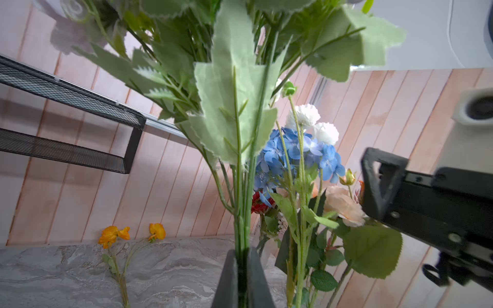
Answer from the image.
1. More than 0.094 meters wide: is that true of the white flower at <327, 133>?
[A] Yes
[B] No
[B] No
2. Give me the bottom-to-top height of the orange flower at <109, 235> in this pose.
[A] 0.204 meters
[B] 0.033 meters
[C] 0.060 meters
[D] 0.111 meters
[C] 0.060 meters
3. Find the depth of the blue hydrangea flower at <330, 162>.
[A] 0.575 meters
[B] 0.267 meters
[B] 0.267 meters
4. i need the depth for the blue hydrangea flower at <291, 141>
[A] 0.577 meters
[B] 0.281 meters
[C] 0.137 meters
[B] 0.281 meters
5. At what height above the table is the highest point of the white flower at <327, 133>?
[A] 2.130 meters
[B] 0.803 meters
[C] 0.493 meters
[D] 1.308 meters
[C] 0.493 meters
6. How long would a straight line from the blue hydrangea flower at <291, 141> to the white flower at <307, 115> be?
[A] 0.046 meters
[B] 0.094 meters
[A] 0.046 meters
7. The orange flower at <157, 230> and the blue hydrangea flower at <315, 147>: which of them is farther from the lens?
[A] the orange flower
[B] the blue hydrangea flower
[A] the orange flower
